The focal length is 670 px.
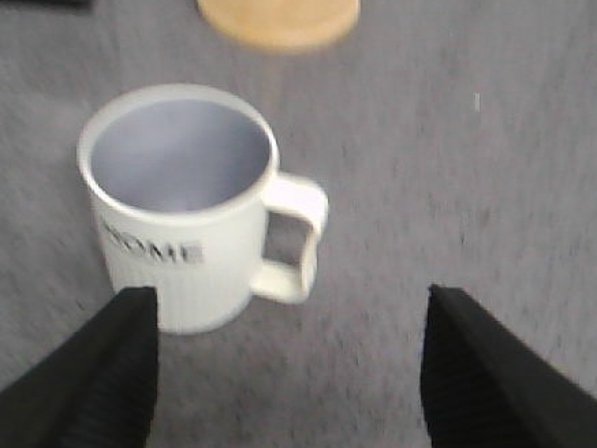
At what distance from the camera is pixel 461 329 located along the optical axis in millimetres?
97

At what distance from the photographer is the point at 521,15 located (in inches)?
22.09

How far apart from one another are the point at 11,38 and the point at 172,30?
115 millimetres

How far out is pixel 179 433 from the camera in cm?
31.8

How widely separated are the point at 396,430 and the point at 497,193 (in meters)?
0.17

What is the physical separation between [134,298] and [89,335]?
13mm

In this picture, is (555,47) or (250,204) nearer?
(250,204)

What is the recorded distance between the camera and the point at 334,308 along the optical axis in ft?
1.20

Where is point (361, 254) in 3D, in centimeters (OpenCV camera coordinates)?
(3.6, 1.8, 39.0)

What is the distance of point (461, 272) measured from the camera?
0.39 m

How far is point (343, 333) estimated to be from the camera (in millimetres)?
357

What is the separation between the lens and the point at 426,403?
0.383 feet

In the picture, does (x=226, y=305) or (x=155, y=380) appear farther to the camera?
(x=226, y=305)

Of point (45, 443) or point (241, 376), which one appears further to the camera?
point (241, 376)

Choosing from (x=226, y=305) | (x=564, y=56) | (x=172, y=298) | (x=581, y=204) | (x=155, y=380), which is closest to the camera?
(x=155, y=380)

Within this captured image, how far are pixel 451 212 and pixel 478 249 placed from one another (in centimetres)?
3.0

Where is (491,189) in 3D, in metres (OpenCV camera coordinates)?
(0.123, -0.022, 0.432)

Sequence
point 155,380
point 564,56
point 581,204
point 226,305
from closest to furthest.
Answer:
point 155,380, point 226,305, point 581,204, point 564,56

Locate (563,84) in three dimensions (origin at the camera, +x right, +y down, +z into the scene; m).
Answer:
(0.201, -0.106, 0.508)

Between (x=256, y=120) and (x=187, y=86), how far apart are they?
167mm

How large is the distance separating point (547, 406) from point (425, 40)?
1.585 feet

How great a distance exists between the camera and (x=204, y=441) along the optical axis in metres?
0.32

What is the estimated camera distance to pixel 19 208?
387 mm
